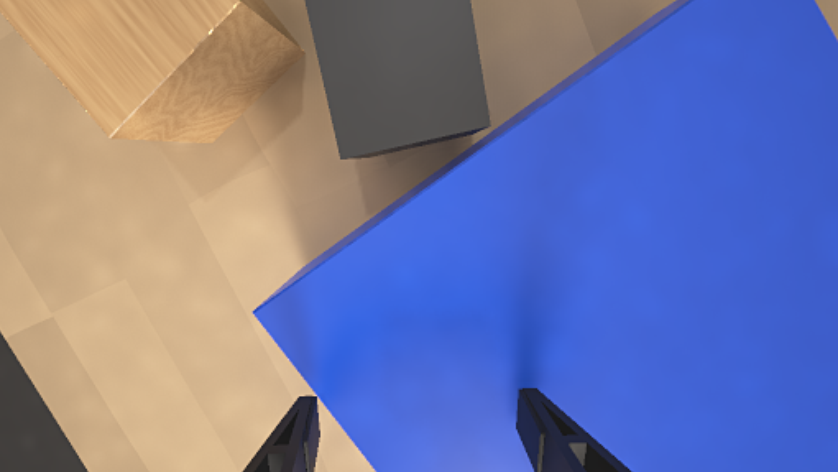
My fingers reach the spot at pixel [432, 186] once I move 0.4 centimetres to the right, 7.3 centimetres up and 1.4 centimetres forward.
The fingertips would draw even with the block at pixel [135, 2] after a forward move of 2.7 centimetres.
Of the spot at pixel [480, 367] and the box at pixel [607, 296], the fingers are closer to the spot at pixel [480, 367].
